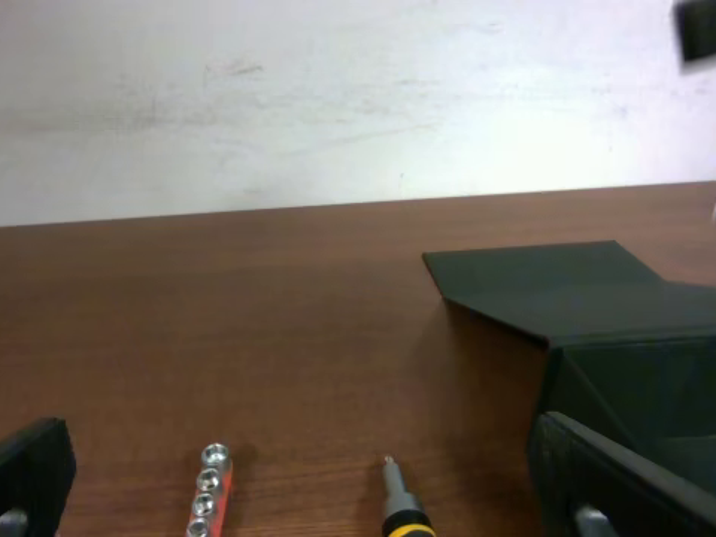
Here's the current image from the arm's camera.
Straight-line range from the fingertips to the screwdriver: 175 mm.
